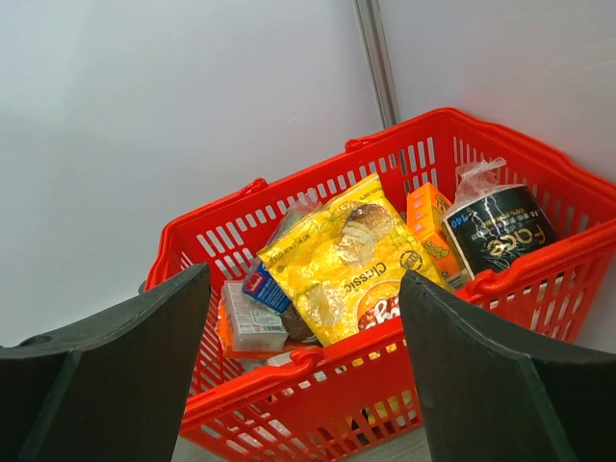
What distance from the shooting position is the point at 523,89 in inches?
15.01

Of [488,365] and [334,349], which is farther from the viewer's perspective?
[334,349]

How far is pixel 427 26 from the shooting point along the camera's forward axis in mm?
506

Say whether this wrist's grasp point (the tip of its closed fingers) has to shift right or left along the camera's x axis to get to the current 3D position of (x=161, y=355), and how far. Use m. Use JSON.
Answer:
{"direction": "left", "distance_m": 0.038}

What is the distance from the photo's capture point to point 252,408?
312 mm

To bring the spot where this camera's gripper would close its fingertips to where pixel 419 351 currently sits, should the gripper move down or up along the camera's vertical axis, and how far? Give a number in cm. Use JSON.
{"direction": "down", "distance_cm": 2.1}

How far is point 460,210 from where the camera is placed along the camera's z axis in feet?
1.246

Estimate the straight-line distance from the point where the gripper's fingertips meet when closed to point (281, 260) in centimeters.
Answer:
29.6

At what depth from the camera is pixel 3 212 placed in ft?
2.245

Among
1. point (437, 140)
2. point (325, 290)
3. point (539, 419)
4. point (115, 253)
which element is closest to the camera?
point (539, 419)

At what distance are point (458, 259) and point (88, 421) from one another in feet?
1.243

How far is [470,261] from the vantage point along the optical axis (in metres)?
0.372

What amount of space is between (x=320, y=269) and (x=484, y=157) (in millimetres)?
244

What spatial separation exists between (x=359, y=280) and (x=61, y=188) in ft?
1.940

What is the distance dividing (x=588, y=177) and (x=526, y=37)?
14.2 cm

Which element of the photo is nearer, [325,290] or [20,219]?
[325,290]

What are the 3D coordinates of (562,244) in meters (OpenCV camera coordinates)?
(0.181, 0.010, 0.267)

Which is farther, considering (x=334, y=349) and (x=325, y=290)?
(x=325, y=290)

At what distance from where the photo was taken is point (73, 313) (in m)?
0.797

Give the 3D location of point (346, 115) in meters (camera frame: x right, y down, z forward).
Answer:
(0.075, -0.230, 0.751)

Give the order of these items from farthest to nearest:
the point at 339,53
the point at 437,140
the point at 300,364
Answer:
1. the point at 339,53
2. the point at 437,140
3. the point at 300,364

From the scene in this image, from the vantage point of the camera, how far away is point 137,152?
690mm

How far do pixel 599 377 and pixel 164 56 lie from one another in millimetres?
710

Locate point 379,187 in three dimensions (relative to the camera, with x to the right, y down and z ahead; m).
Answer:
(0.084, -0.052, 0.450)

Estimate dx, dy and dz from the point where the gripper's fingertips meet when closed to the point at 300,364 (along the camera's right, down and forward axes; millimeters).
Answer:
(-3, 79, 124)

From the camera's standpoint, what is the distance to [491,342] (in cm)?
7.7

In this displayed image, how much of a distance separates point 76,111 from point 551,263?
0.713 m
